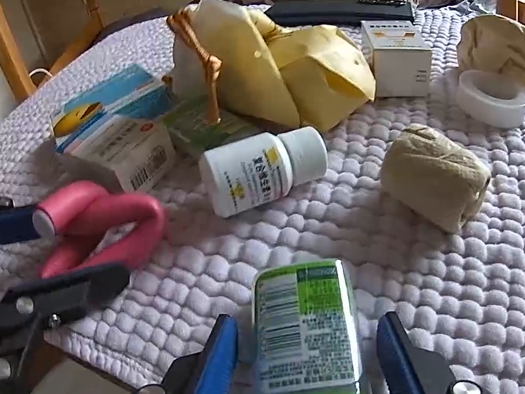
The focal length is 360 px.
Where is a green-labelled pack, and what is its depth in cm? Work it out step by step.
Location: (306, 348)
Edge pixels: (254, 355), (358, 346)
Size in pixels = √((358 - 254)² + (355 - 346)²) = 104 px
Real size ≈ 3.2 cm
Distance from the camera = focal length × real size / size in pixels = 360 × 3.2 / 104 = 11.1 cm
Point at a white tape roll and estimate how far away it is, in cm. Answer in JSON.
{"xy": [494, 95], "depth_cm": 19.5}
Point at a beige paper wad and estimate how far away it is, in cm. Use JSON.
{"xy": [435, 175], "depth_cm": 13.4}
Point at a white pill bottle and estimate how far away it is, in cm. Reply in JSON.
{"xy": [262, 172], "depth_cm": 14.9}
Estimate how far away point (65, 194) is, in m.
0.122
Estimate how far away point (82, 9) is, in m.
1.567
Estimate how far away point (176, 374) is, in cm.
8.5
